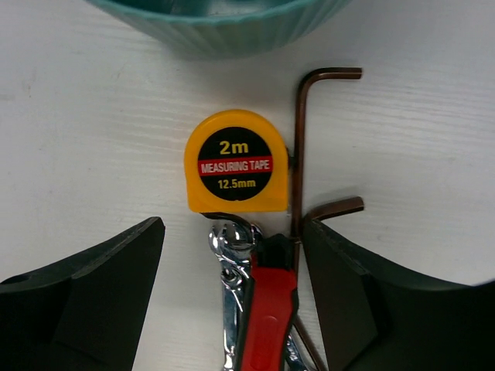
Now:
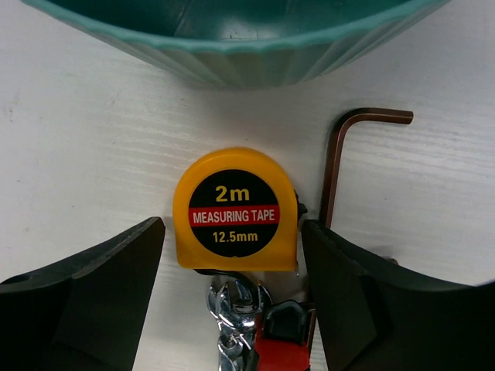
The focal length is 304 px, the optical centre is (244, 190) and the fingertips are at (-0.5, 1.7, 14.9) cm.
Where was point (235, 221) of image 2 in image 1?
[236, 170]
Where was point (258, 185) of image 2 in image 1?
[255, 139]
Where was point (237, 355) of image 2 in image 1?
[237, 285]
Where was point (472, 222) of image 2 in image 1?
[426, 163]
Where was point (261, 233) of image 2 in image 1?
[258, 179]
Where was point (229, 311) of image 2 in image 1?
[228, 248]
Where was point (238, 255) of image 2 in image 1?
[239, 199]
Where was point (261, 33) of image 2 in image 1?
[241, 9]
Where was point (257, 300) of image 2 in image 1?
[251, 239]
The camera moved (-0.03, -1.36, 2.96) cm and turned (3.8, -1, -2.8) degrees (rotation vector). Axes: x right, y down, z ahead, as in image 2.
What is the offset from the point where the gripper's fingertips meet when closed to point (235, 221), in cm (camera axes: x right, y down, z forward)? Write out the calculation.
Match in image 1: (236, 170)
Lens distortion: small
Without the rotation = (236, 170) rotated by (-3.8, 1, 2.8) degrees = (242, 190)
Disparity in y = 190 - 221 = -31 px
Pixels from centre = 190 - 190 = 0 px
Depth = (focal length * move down - pixels from centre * move ahead) / disparity = (304 * (-1.36) - 0 * 2.96) / (-31) = (-413.44 - 0) / (-31) = -413.44 / (-31) = 13.3 cm
Right of the camera = (x - centre x) * depth / focal length = (235 - 244) * 13.3 / 304 = -0.4 cm
Down from the camera = (y - centre y) * depth / focal length = (221 - 190) * 13.3 / 304 = 1.4 cm
From the fingertips = (right, down, depth) - fingertips = (-0.4, 1.4, 13.3) - (-0.5, 1.7, 14.9) = (0.1, -0.3, -1.6) cm
Would closing now pinch that exact spot? maybe
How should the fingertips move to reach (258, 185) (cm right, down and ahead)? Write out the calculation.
Match in image 1: (255, 139)
Lens distortion: small
Without the rotation = (255, 139) rotated by (-3.8, 1, 2.8) degrees = (262, 160)
Disparity in y = 160 - 185 = -25 px
Pixels from centre = 160 - 190 = -30 px
Depth = (focal length * move down - pixels from centre * move ahead) / disparity = (304 * (-1.36) - (-30) * 2.96) / (-25) = (-413.44 - (-88.8)) / (-25) = -324.64 / (-25) = 13.0 cm
Right of the camera = (x - centre x) * depth / focal length = (258 - 244) * 13.0 / 304 = 0.6 cm
Down from the camera = (y - centre y) * depth / focal length = (185 - 190) * 13.0 / 304 = -0.2 cm
From the fingertips = (right, down, depth) - fingertips = (0.6, -0.2, 13.0) - (-0.5, 1.7, 14.9) = (1.1, -1.9, -1.9) cm
Would closing now pinch that exact spot? no
